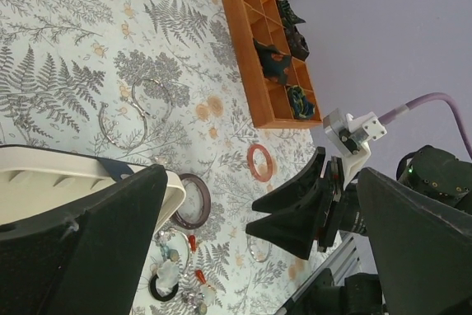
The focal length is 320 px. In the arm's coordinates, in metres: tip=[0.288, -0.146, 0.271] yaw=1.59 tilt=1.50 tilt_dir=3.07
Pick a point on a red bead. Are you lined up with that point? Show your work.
Red bead: at (200, 276)
Going straight down, the gripper lands at: (16, 249)
Gap right in the image: about 0.216 m
Gap up in the image: about 0.006 m, after correcting for the viewing angle (in raw pixels, the point is below the landing spot)
Image right, in the arm's axes = (cos(yaw), sin(yaw)) = (cos(1.59), sin(1.59)) = (-0.019, 1.000)
Image up, in the arm's axes = (-sin(yaw), cos(yaw)) = (-1.000, -0.019)
Move = gap right * image right + gap up * image up = 0.216 * (-0.019, 1.000) + 0.006 * (-1.000, -0.019) = (-0.010, 0.216) m
Goal = tip + move = (0.288, -0.146) + (-0.010, 0.216) = (0.278, 0.070) m
Distance to move = sqrt((-0.010)^2 + 0.216^2) = 0.216 m
Lined up (within 0.02 m)? 0.216 >= 0.02, so no
